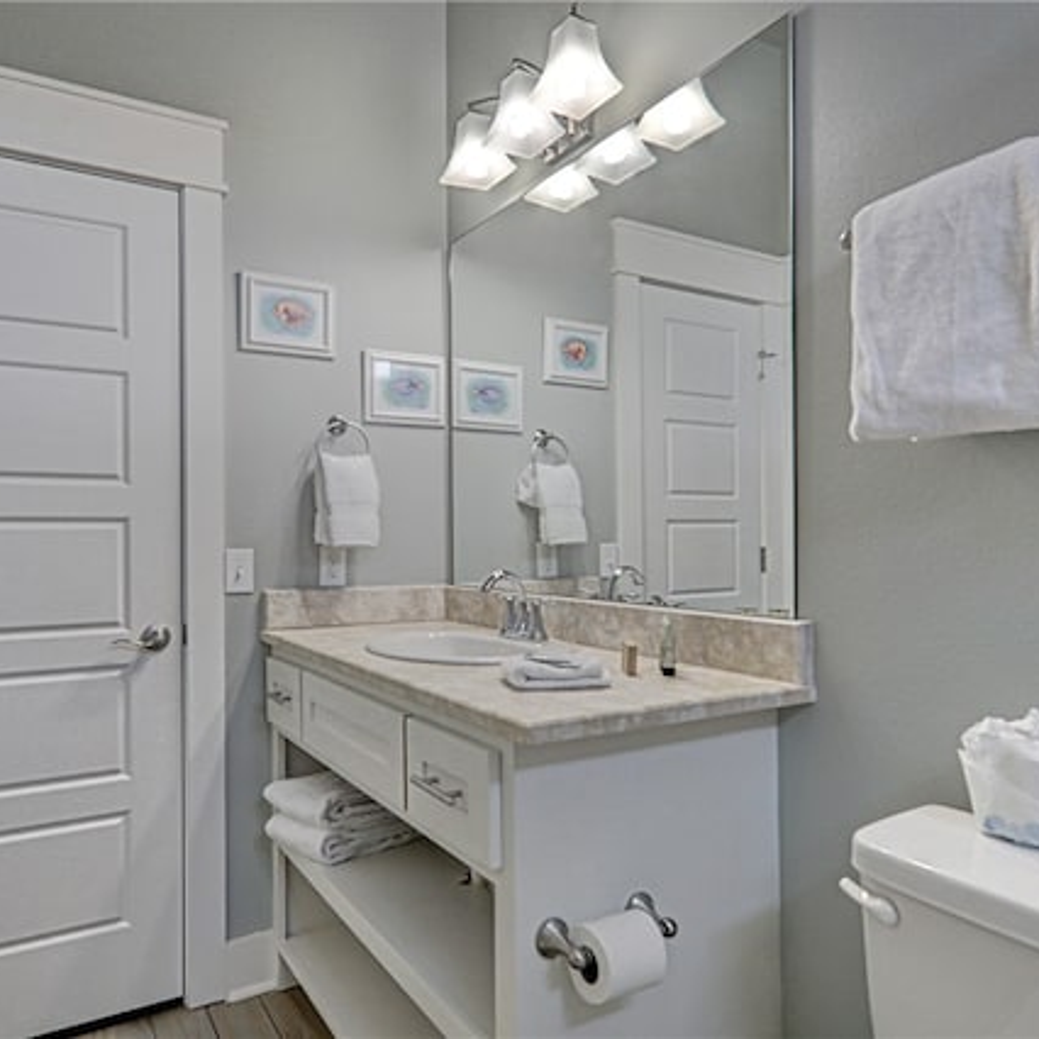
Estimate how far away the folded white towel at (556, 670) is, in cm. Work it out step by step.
Endpoints: (501, 672), (609, 672)
Actual size ~ 18.0 cm
Size in pixels = 609 - 501 = 108 px
Focal length ~ 810 px
Depth = focal length * actual size / size in pixels = 810 * 18.0 / 108 = 135.0 cm
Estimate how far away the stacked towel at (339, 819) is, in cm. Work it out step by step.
Endpoints: (269, 782), (396, 846)
Actual size ~ 33.2 cm
Size in pixels = sqrt((396 - 269)**2 + (846 - 782)**2) = 142 px
Depth = focal length * actual size / size in pixels = 810 * 33.2 / 142 = 189.4 cm
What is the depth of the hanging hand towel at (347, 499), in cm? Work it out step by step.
Endpoints: (347, 453), (347, 548)
Actual size ~ 25.2 cm
Size in pixels = 548 - 453 = 95 px
Depth = focal length * actual size / size in pixels = 810 * 25.2 / 95 = 214.9 cm
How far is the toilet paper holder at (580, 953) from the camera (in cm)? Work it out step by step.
Endpoints: (542, 957), (672, 917)
Actual size ~ 19.9 cm
Size in pixels = sqrt((672 - 542)**2 + (957 - 917)**2) = 136 px
Depth = focal length * actual size / size in pixels = 810 * 19.9 / 136 = 118.5 cm
